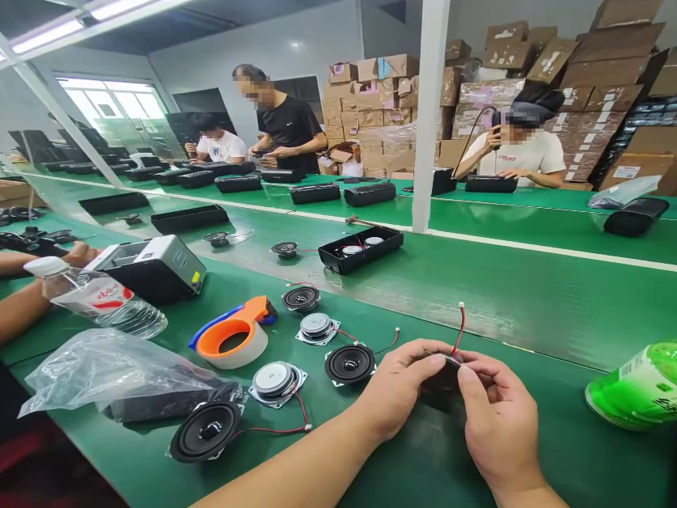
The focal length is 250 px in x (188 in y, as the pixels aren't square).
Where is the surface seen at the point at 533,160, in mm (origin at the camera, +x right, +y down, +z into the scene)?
(996, -635, 1121)

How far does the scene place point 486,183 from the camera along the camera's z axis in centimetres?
107.7

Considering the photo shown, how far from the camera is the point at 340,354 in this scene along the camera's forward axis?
1.244 ft

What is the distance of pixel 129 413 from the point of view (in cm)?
38.4

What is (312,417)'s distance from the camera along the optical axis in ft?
1.108

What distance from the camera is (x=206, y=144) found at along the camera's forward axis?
2609 millimetres

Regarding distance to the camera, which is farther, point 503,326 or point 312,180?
point 312,180

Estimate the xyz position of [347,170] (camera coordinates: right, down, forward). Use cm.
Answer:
(16.5, -169.4, 385.7)

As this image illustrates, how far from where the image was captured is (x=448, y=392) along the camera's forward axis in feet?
0.948

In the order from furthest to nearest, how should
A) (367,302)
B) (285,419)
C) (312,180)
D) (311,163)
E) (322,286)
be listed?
(311,163) > (312,180) > (322,286) > (367,302) > (285,419)

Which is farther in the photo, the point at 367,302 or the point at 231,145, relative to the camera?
the point at 231,145

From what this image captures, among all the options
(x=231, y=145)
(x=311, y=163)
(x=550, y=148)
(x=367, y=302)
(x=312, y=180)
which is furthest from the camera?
(x=231, y=145)

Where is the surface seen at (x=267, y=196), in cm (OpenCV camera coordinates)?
(-42.5, -48.0, 165.3)

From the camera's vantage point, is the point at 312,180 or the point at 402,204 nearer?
the point at 402,204

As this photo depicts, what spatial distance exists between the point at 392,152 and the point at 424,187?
3.047m

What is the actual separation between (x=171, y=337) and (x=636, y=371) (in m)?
0.687

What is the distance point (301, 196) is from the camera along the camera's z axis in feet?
3.879

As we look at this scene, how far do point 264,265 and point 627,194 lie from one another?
1.290 m

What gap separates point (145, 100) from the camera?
665.7 centimetres

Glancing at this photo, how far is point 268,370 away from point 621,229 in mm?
1034

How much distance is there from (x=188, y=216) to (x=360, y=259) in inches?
29.89

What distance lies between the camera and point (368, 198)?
1.074 m

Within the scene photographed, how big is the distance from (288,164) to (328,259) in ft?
4.756
